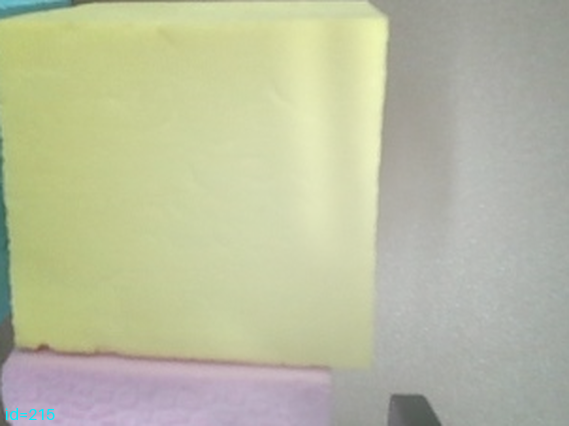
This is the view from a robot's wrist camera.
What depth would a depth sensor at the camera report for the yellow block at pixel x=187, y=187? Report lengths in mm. 118
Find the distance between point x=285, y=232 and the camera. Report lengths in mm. 120
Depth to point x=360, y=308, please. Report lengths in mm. 124
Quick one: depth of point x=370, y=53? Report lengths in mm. 111
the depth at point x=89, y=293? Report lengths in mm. 125
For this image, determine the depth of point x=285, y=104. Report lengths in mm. 114
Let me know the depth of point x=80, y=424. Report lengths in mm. 130
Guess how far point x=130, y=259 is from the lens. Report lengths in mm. 122
